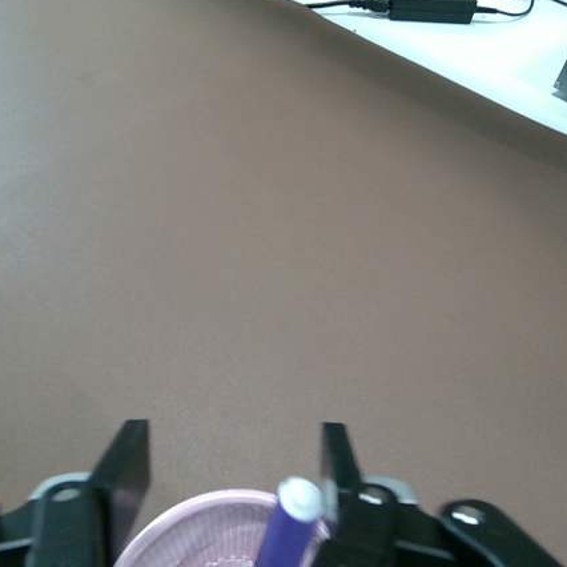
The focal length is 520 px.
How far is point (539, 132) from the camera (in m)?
0.485
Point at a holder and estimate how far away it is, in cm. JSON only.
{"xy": [202, 530], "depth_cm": 24.4}
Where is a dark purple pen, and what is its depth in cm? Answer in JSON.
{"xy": [292, 525], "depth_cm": 14.8}
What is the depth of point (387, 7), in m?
0.638
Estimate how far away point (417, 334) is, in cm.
33.7
